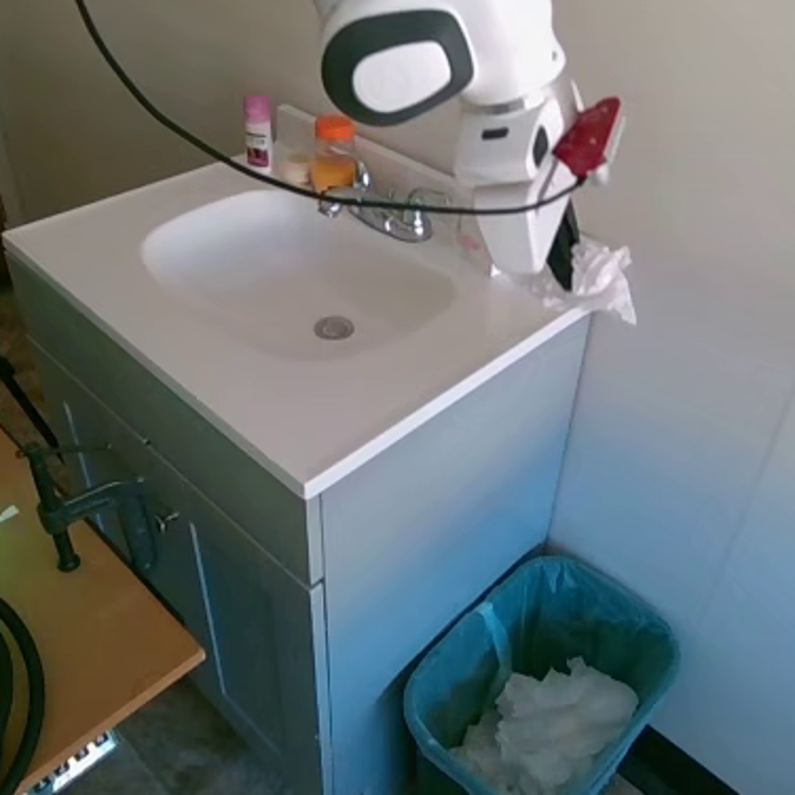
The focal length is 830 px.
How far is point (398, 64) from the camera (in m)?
0.579
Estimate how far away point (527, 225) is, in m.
0.622
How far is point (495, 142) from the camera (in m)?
0.615
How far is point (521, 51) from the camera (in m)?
0.595
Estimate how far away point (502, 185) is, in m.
0.622
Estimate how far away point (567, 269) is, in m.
0.752
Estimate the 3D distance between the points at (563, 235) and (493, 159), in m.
0.141
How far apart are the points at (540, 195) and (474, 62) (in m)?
0.119
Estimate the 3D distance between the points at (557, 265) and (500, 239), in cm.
13.0
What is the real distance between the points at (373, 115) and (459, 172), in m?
0.077
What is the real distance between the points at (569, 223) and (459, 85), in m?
0.191
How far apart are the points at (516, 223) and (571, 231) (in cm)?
13.5
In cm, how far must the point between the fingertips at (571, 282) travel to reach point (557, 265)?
3.4
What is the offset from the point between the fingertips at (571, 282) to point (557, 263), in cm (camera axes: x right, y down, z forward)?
-1.9, -1.6, -2.8
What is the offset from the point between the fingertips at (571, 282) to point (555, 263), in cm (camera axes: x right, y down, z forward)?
-2.0, -1.6, -2.7
